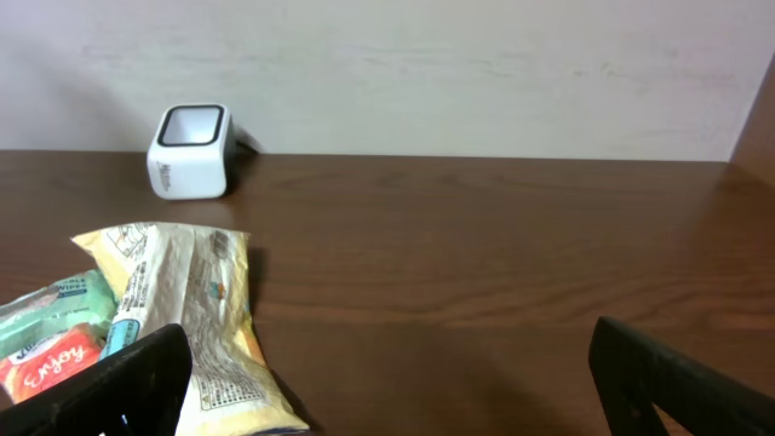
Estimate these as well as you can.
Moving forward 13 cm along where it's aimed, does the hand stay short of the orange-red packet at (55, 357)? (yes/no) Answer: No
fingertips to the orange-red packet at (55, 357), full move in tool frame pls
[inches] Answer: 7.8 in to the left; 4.1 in down; 4.1 in forward
